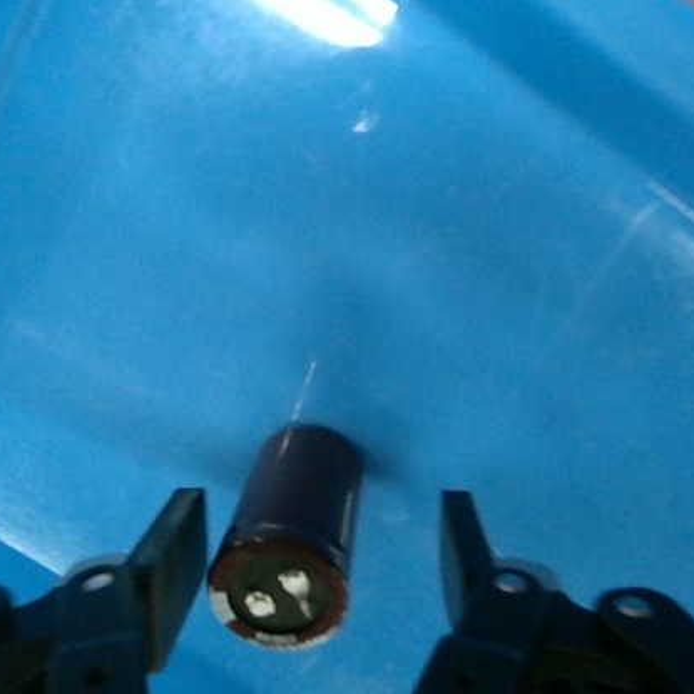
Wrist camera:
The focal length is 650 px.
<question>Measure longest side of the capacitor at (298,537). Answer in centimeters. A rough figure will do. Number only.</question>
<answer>5</answer>
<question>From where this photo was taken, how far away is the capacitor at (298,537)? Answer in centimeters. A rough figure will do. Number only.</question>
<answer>13</answer>
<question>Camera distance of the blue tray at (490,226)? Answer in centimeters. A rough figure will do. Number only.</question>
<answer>15</answer>
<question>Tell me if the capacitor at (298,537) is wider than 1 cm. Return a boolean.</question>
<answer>true</answer>
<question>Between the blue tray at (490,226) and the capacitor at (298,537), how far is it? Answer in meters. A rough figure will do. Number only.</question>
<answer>0.08</answer>
